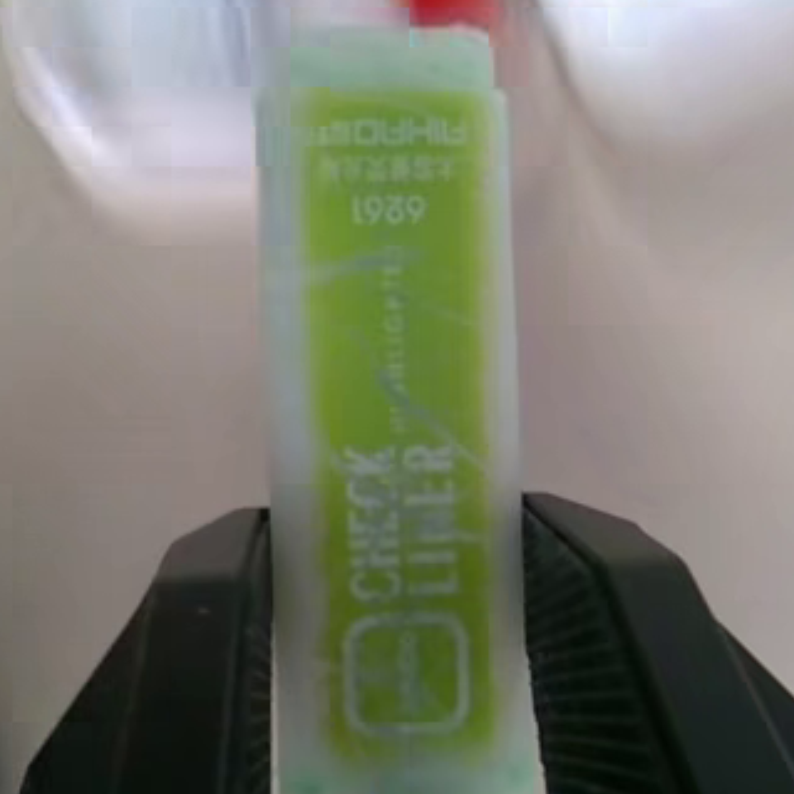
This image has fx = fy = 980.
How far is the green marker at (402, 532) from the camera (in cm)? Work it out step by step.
Physical span ≈ 2.3 cm
Edges: (277, 536), (520, 529)
Span in pixels = √((520 − 277)² + (536 − 529)²) = 243 px
Depth = focal length × physical span ÷ span in pixels = 980 × 2.3 ÷ 243 = 9.3 cm
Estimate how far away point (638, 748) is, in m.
0.063
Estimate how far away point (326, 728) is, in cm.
8.8
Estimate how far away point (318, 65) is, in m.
0.094
